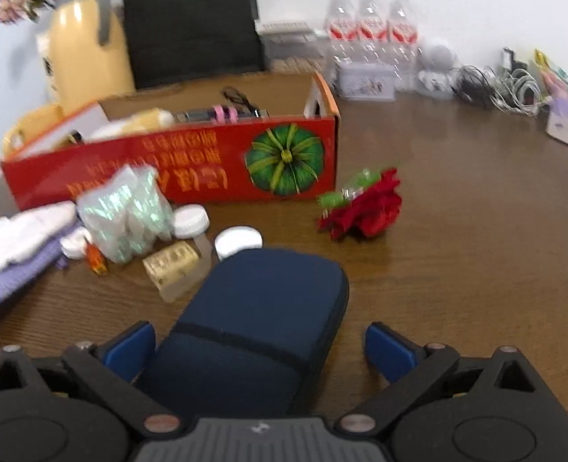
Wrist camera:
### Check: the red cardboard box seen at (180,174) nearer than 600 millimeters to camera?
yes

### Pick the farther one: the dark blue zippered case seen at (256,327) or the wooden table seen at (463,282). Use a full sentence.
Between the dark blue zippered case seen at (256,327) and the wooden table seen at (463,282), the object deeper in the scene is the wooden table.

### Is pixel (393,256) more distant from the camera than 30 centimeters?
no

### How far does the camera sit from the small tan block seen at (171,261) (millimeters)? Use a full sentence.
Seen from the camera, the small tan block seen at (171,261) lies at a depth of 194 millimeters.

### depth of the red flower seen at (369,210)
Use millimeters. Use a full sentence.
Seen from the camera, the red flower seen at (369,210) lies at a depth of 200 millimeters.

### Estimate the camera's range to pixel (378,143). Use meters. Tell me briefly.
The camera is separated from pixel (378,143) by 0.373 meters.

